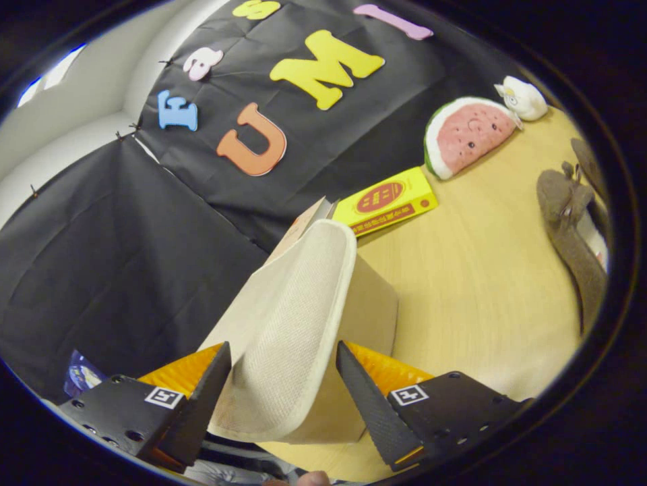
Question: Along the viewing direction, how far away is the storage box at pixel x=371, y=317, in millimeters? Just the number.
Answer: 222

Question: I'd like the distance from the camera to the surface at x=305, y=169. I need it in millimeters. Just the number.
Answer: 830

Question: Depth to the surface at x=244, y=158, please. I need it in millimeters. Just the number.
Answer: 849

Question: camera to the surface at x=416, y=235 distance pls
I need it in millimeters. Just the number.
Answer: 405

Question: What's the distance from my viewpoint to the surface at x=269, y=242, in millimeters? Just the number.
Answer: 1118

